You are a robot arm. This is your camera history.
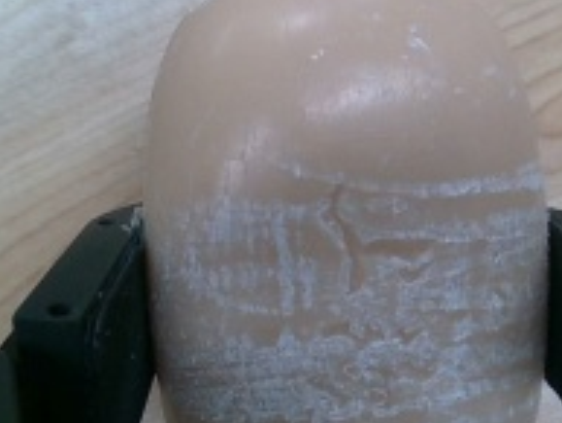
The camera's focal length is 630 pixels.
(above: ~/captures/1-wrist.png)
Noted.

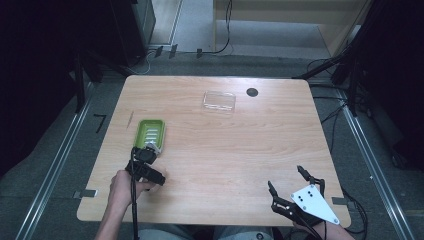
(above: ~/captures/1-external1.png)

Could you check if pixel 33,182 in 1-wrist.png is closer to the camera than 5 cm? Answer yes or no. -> No.
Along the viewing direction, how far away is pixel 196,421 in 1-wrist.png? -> 7.5 cm.
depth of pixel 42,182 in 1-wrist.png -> 12.1 cm.
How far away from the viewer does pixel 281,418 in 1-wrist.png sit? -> 7.2 cm.
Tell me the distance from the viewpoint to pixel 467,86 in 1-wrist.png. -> 7.3 cm.
